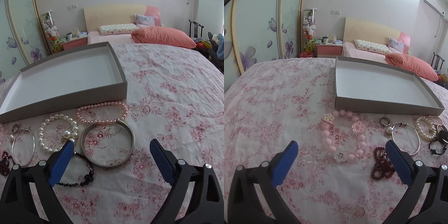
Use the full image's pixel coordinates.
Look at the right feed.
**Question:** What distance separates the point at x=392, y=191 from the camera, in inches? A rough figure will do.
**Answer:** 4 in

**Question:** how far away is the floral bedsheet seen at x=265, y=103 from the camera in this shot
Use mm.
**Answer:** 196 mm

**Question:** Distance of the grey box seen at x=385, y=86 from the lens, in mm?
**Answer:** 269 mm

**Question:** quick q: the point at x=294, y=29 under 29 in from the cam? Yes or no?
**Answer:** no

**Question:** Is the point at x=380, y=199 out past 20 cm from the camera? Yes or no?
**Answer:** no

